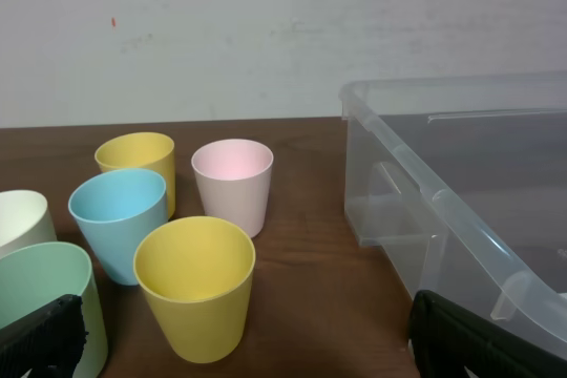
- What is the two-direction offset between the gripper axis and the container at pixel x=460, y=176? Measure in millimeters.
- 254 mm to the right, 86 mm down
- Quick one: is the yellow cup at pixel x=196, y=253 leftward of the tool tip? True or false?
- True
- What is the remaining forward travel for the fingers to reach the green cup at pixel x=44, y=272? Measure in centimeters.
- ~11.3 cm
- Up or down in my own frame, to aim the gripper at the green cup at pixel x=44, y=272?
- Down
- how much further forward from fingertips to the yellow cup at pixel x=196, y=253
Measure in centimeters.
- ~13.5 cm
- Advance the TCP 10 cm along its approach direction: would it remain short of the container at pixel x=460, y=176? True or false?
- True
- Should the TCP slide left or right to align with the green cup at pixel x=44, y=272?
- Left
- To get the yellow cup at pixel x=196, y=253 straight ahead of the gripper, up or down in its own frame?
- Down
